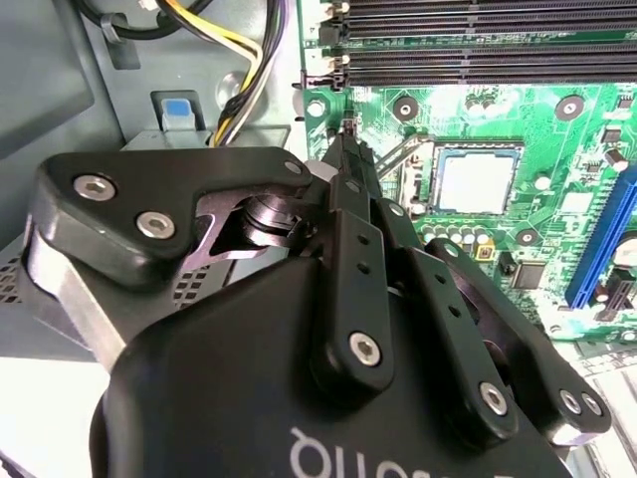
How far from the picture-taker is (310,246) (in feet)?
0.378

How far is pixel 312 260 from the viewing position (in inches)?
3.74

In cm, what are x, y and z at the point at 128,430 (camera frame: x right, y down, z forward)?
(-2.4, 2.5, 5.1)

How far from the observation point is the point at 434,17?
16.1cm

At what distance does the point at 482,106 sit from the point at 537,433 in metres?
0.150

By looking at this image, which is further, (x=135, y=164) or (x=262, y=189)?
(x=262, y=189)

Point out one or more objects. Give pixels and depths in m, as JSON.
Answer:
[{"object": "cpu", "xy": [475, 180], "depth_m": 0.203}]

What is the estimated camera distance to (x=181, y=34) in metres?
0.191

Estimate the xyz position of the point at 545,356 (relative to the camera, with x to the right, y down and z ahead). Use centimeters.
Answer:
(5.9, 3.0, 10.0)

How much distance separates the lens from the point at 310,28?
16.5 centimetres

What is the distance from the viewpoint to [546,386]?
9.0 centimetres

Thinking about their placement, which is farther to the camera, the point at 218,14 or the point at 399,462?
the point at 218,14

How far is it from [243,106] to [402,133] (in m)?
0.079

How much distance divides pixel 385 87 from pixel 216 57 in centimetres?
8.5

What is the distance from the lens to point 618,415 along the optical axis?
0.235m

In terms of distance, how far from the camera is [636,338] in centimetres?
26.6

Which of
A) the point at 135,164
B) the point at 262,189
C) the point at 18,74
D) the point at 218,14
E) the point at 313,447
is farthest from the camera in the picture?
the point at 218,14

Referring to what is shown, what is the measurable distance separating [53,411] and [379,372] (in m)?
0.099
